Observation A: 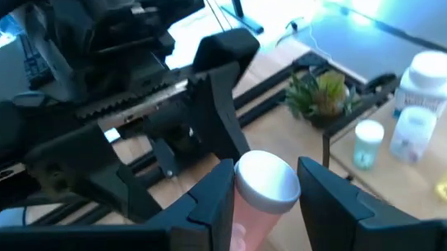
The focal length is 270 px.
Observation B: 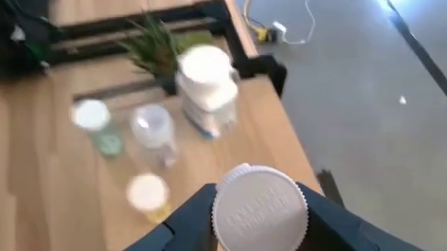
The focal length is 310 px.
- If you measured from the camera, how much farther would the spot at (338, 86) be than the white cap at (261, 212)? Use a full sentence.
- The front-to-back separation from the white cap at (261, 212) back to the spot at (338, 86) is 1539 millimeters.
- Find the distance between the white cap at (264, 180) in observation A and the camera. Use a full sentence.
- The camera sees the white cap at (264, 180) in observation A at a depth of 93 millimeters.
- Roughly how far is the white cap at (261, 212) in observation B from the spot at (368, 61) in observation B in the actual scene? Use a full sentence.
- The 3D distance between the white cap at (261, 212) in observation B and the spot at (368, 61) in observation B comes to 1862 millimeters.
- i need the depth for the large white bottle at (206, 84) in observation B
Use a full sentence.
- The camera sees the large white bottle at (206, 84) in observation B at a depth of 243 millimeters.
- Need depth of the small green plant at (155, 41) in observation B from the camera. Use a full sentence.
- The small green plant at (155, 41) in observation B has a depth from the camera of 433 millimeters.
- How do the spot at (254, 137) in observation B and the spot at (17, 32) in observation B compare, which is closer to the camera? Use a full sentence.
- Between the spot at (254, 137) in observation B and the spot at (17, 32) in observation B, the one that comes first in depth is the spot at (254, 137) in observation B.
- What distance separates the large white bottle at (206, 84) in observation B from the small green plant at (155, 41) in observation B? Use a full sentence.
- The 3D distance between the large white bottle at (206, 84) in observation B and the small green plant at (155, 41) in observation B comes to 223 millimeters.
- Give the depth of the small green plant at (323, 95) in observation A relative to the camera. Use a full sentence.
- Seen from the camera, the small green plant at (323, 95) in observation A lies at a depth of 456 millimeters.
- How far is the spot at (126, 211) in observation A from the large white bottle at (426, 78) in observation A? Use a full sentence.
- Measured in 3D, the distance from the spot at (126, 211) in observation A to the large white bottle at (426, 78) in observation A is 301 millimeters.
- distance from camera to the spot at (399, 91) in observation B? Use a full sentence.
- Measured from the camera, the spot at (399, 91) in observation B is 1619 millimeters away.
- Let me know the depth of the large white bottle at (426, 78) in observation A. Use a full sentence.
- From where the picture was taken, the large white bottle at (426, 78) in observation A is about 259 millimeters away.
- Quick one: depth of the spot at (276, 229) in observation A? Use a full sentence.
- From the lens, the spot at (276, 229) in observation A is about 425 millimeters away.
